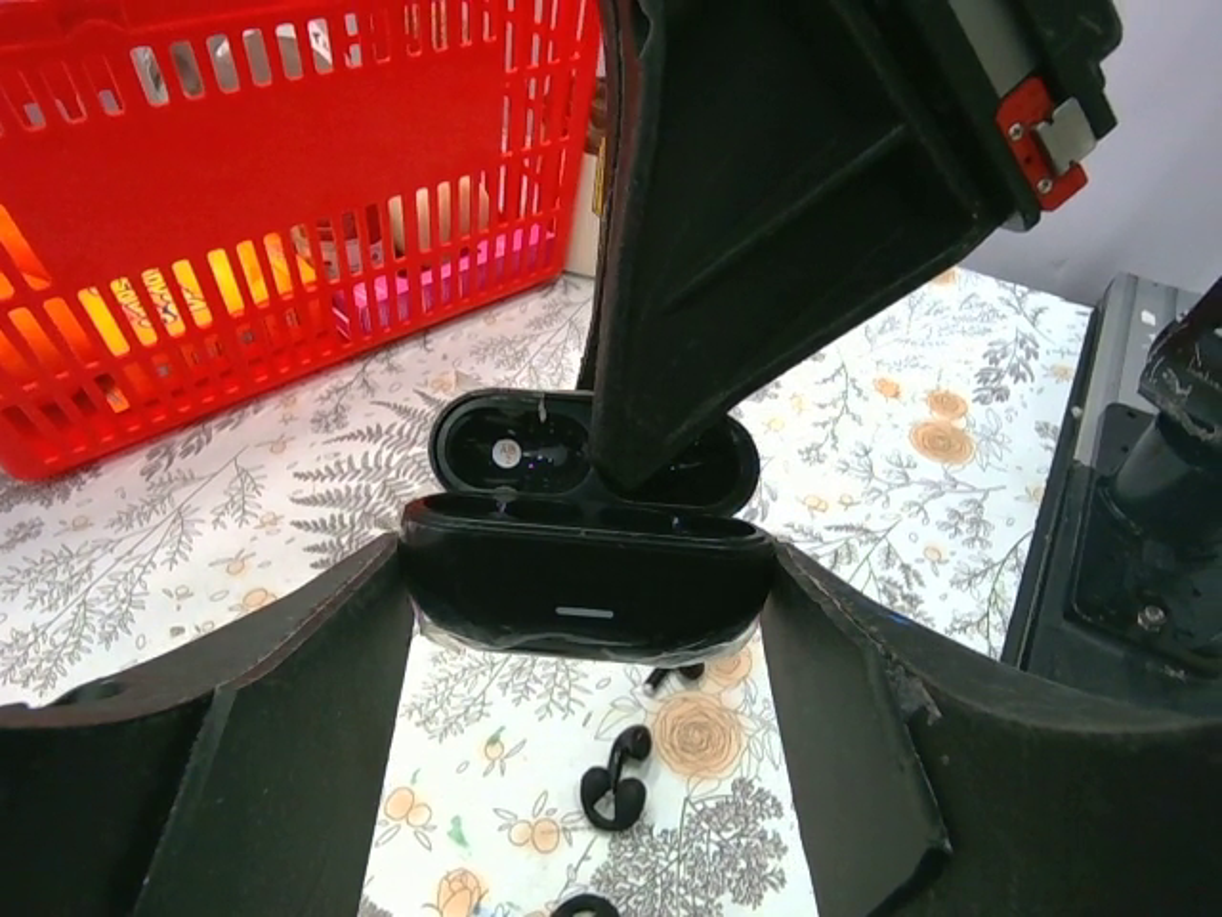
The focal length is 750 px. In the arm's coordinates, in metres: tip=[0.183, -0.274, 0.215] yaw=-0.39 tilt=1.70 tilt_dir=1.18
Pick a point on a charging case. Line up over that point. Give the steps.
Charging case: pixel (583, 597)
Where the gripper would land: (589, 555)
Error right in the picture ~ -0.001 m
Error up in the picture ~ -0.018 m
Picture right, in the arm's axes = (cos(yaw), sin(yaw)) = (cos(-0.39), sin(-0.39)) = (0.925, -0.380)
Picture up, in the arm's axes = (-sin(yaw), cos(yaw)) = (0.380, 0.925)
Move = error right * picture right + error up * picture up = -0.001 * (0.925, -0.380) + (-0.018) * (0.380, 0.925) = (-0.008, -0.016) m
New position = tip + move = (0.183, -0.274) + (-0.008, -0.016) = (0.175, -0.290) m
Distance to move = sqrt((-0.008)**2 + (-0.016)**2) = 0.018 m
Lined up before the move (within 0.02 m)? 0.018 < 0.02, so yes
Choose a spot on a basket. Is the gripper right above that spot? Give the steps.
Basket: pixel (285, 191)
Where the gripper would land: (589, 555)
Error right in the picture ~ -0.160 m
Error up in the picture ~ 0.288 m
Picture right, in the arm's axes = (cos(yaw), sin(yaw)) = (cos(-0.39), sin(-0.39)) = (0.925, -0.380)
Picture up, in the arm's axes = (-sin(yaw), cos(yaw)) = (0.380, 0.925)
Move = error right * picture right + error up * picture up = -0.160 * (0.925, -0.380) + 0.288 * (0.380, 0.925) = (-0.039, 0.327) m
New position = tip + move = (0.183, -0.274) + (-0.039, 0.327) = (0.144, 0.053) m
Distance to move = sqrt((-0.039)**2 + 0.327**2) = 0.329 m
Lined up (within 0.02 m)? 0.329 >= 0.02, so no
